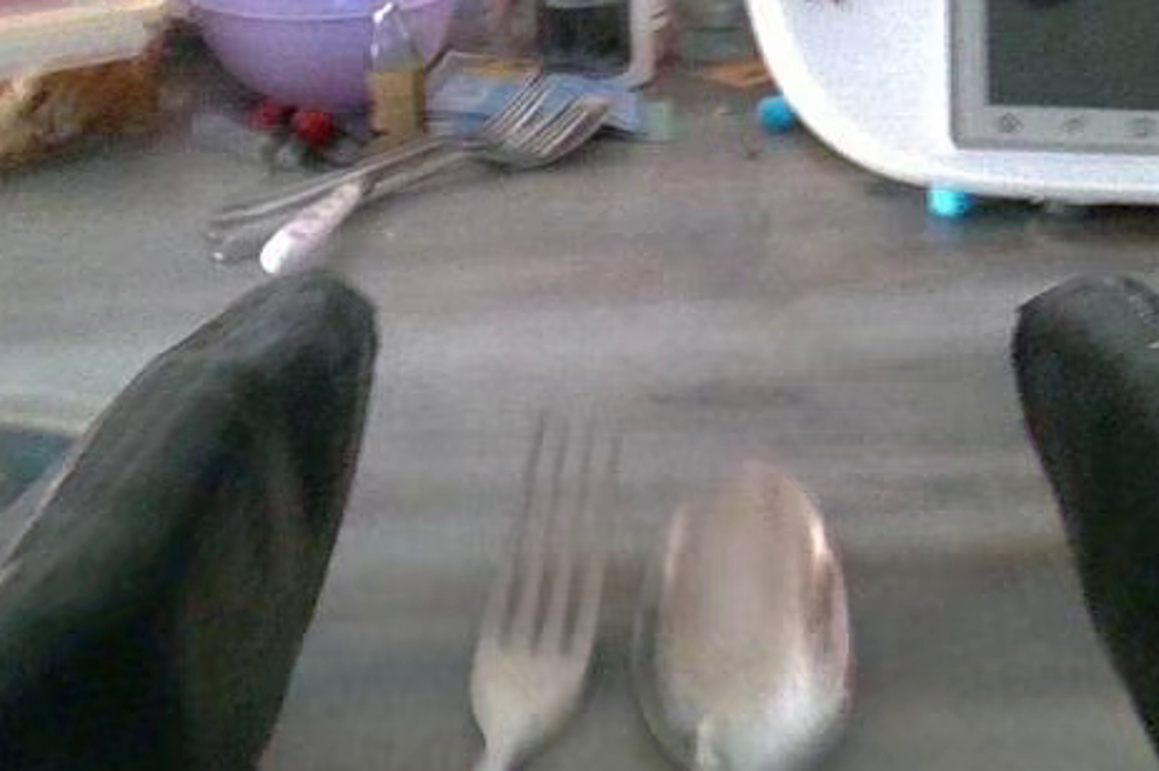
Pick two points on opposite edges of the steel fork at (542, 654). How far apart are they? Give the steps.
Actual size ≈ 2.1 cm
Opposite edges: (480, 642), (585, 663)
Size in the image = √((585 - 480)² + (663 - 642)²) = 107 px
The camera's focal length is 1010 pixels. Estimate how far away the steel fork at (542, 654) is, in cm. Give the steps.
Depth = focal length × actual size / size in the image = 1010 × 2.1 / 107 = 19.8 cm
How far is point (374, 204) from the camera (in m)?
0.405
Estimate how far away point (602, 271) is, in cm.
35.5
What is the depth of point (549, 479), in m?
0.244
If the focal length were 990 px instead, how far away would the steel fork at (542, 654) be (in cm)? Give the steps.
Depth = focal length × actual size / size in the image = 990 × 2.1 / 107 = 19.4 cm
